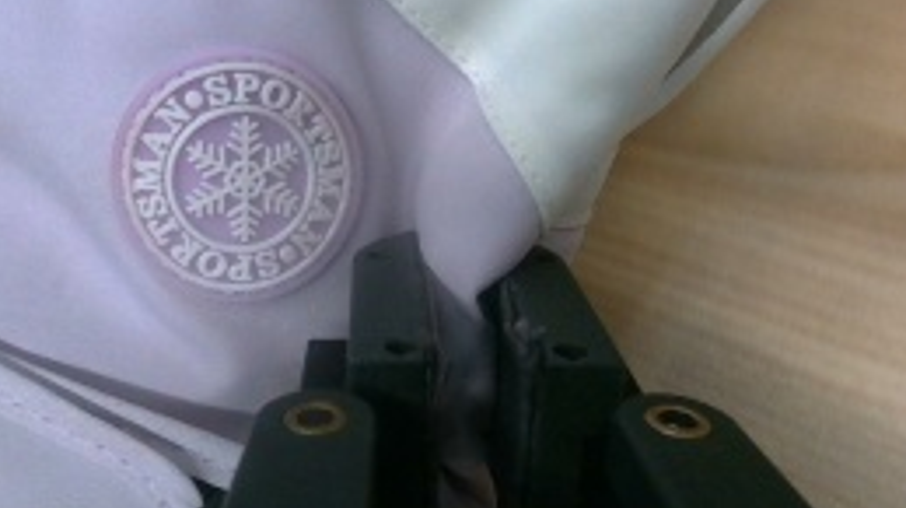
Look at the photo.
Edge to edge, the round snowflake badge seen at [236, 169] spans 25 millimetres.
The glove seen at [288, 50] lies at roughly 79 millimetres from the camera.
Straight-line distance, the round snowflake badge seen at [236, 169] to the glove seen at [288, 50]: 14 millimetres.
